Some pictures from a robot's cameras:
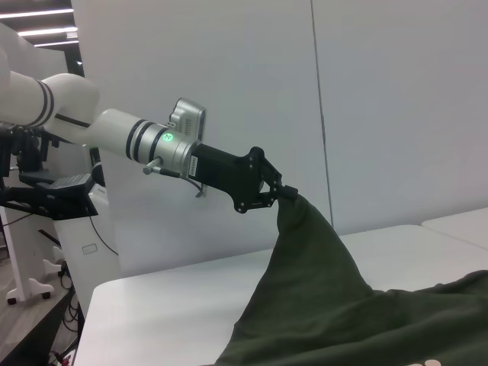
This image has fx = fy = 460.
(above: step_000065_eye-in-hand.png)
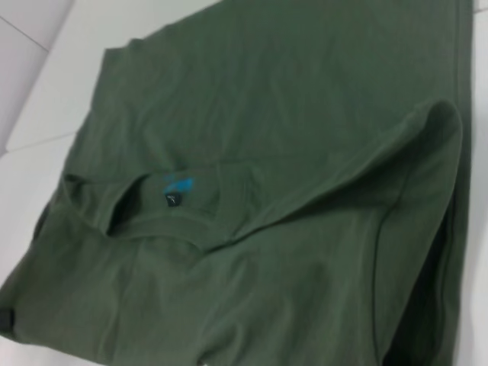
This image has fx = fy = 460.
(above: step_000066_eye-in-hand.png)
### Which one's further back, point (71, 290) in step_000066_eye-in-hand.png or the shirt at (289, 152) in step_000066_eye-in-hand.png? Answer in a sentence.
Point (71, 290) in step_000066_eye-in-hand.png is farther.

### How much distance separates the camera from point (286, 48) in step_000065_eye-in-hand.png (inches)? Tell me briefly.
Somewhere near 33.2 inches.

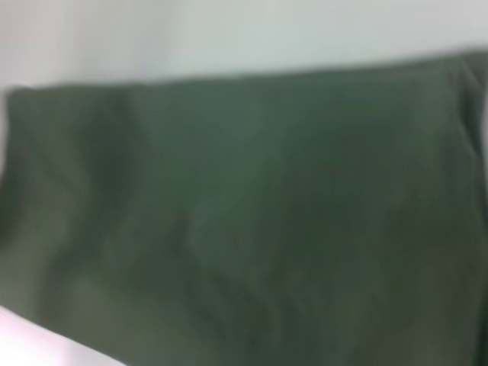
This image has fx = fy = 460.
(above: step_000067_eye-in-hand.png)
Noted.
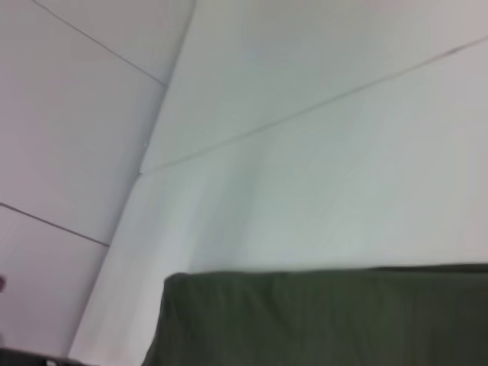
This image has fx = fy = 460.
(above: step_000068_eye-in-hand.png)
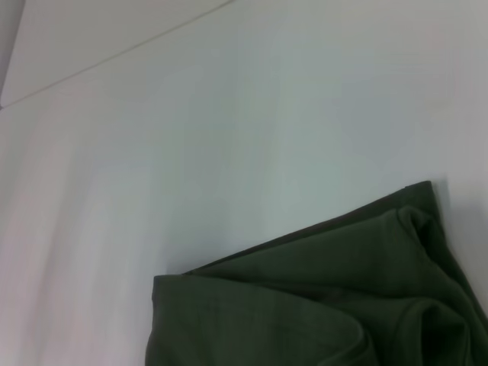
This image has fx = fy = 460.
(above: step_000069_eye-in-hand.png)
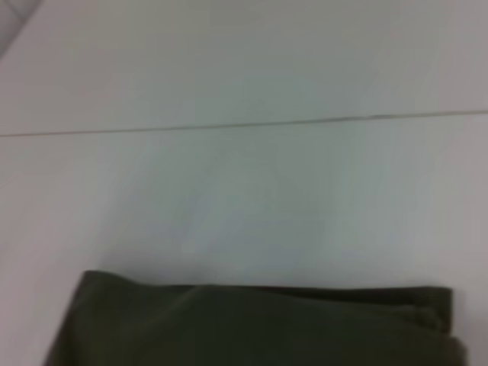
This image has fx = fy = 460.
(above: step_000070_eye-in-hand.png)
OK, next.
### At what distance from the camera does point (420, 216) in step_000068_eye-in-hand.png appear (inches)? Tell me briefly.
Estimated at 15.3 inches.

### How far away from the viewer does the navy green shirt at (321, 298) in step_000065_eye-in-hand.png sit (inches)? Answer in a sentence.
I'd estimate 21.9 inches.

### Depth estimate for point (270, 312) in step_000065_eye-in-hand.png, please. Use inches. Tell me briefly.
Maybe 21.8 inches.

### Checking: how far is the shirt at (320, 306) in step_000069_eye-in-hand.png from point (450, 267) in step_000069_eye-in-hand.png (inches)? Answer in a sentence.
It's about 3.0 inches.

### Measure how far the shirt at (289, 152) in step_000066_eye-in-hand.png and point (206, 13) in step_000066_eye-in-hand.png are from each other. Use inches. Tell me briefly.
Approximately 12.0 inches.

